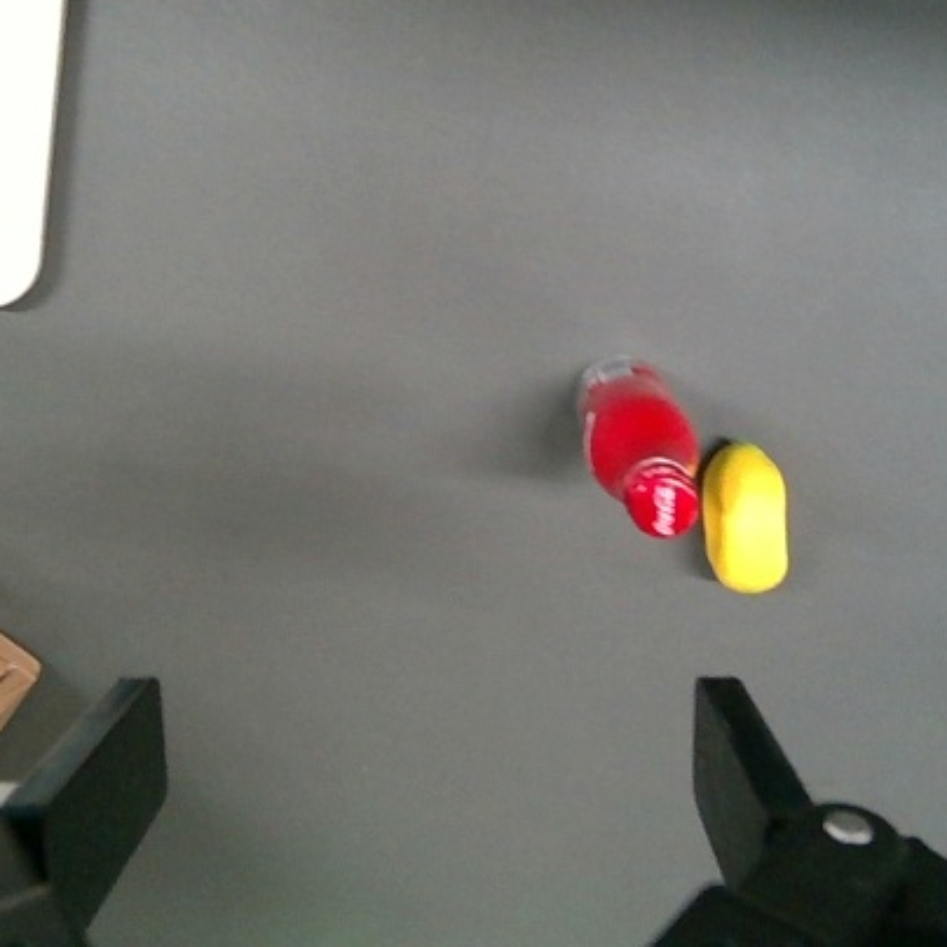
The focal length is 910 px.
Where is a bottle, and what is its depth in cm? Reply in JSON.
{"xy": [638, 432], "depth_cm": 41.0}
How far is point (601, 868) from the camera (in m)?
0.594
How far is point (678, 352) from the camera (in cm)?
52.0
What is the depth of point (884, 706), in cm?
56.2
